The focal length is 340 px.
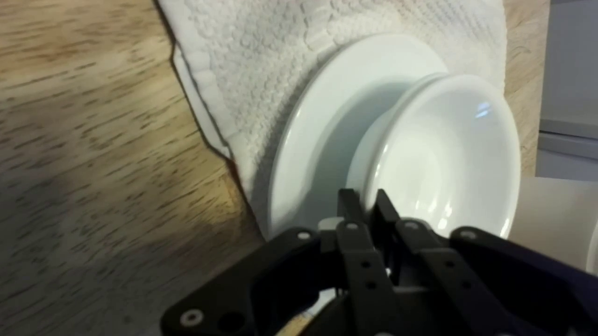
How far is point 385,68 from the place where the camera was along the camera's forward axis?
18.4 centimetres

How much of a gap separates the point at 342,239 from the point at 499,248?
51 millimetres

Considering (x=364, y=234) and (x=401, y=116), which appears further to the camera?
(x=401, y=116)

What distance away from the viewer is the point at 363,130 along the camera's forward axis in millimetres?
185

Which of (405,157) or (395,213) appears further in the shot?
(405,157)

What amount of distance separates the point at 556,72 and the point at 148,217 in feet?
4.121

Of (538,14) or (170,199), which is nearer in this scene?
(170,199)

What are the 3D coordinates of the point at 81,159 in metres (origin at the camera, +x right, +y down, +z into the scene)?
(-0.079, -0.004, 0.123)

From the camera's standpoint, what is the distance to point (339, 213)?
157mm

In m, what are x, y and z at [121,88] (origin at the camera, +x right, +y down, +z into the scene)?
(-0.066, -0.030, 0.126)

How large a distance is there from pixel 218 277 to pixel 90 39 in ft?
0.298

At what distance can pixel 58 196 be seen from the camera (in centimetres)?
12.1

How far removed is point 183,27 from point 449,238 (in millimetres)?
126

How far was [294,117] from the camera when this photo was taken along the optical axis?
15.1 cm

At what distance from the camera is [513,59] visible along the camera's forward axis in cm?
33.1

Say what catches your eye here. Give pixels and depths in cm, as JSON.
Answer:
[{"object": "bowls", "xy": [448, 149], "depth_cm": 21.8}, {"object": "plate", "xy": [299, 163], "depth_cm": 15.8}]

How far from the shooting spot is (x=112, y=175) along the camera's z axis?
13.0cm

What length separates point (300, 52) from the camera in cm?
16.5
